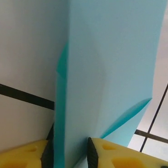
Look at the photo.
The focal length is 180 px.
Lateral shift needed to align the end effector with the paper plane @ (x=115, y=61), in centimetres? right 2.7 cm
How far back from the lens is the paper plane @ (x=115, y=61), in centimetres? 10.3 cm
Quick one: in the hand's frame, is the paper plane @ (x=115, y=61) up or down from the tool line, and how far, in centimetres? up 3.6 cm
